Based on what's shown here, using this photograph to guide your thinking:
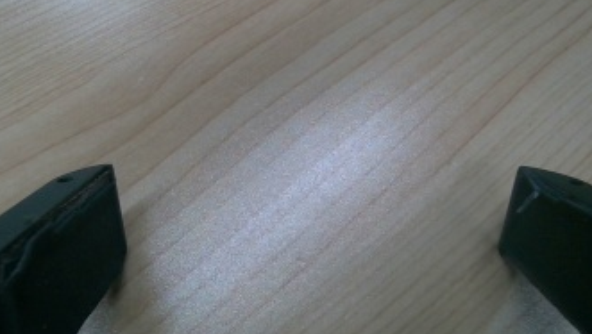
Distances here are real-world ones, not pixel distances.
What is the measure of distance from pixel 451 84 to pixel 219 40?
0.241ft

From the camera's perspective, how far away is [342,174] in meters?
0.106

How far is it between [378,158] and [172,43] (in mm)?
73

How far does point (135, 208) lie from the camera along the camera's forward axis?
0.100 m

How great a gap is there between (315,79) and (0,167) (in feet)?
0.300

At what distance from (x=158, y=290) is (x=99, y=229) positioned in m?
0.026

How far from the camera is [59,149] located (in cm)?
10.6

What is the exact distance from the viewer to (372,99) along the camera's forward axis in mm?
117

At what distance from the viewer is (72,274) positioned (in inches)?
2.57

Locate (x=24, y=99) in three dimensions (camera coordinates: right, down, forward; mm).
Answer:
(-80, -20, 112)

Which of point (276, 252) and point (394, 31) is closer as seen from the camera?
point (276, 252)

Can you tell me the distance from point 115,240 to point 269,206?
38mm

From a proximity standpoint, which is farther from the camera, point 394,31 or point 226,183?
point 394,31

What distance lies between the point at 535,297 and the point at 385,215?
4.1cm

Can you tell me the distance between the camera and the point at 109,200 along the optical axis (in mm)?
77

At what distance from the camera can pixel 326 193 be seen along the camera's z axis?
104 millimetres

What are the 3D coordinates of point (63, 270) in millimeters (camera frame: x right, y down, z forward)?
(-39, 17, 63)

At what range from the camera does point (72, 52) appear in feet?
0.393

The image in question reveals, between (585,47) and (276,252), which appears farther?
(585,47)

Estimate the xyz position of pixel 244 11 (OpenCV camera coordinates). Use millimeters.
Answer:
(-17, -51, 129)

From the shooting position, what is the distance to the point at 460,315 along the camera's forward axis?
0.302 feet
